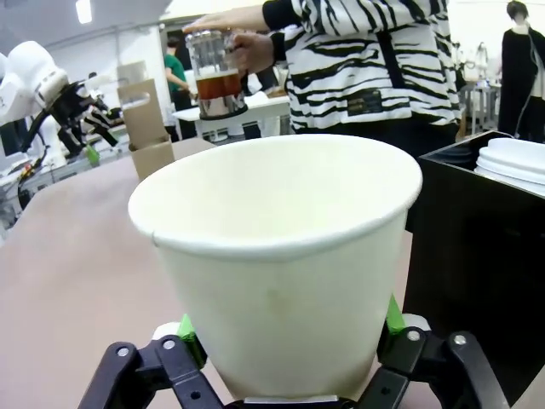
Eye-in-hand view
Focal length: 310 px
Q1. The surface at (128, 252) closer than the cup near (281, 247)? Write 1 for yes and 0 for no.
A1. 0

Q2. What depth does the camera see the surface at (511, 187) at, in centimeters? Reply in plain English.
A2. In this image, the depth of the surface at (511, 187) is roughly 11.1 centimeters.

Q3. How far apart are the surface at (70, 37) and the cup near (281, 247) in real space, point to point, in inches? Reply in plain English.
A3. The surface at (70, 37) and the cup near (281, 247) sit about 251.0 inches from each other.

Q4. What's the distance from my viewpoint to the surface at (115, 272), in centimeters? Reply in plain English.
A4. The surface at (115, 272) sits 35.0 centimeters from the camera.

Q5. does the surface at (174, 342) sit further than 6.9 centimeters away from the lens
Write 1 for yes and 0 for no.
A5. 1

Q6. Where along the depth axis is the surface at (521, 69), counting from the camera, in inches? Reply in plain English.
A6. The surface at (521, 69) has a depth from the camera of 77.2 inches.

